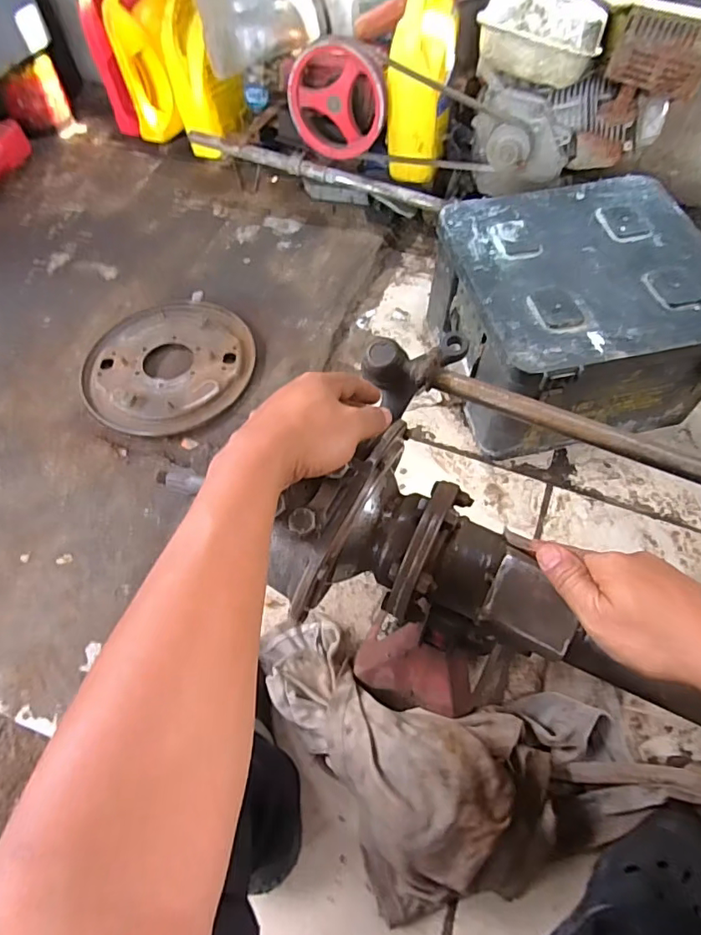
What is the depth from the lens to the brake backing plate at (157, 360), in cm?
94.9
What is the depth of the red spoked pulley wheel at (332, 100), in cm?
97.4
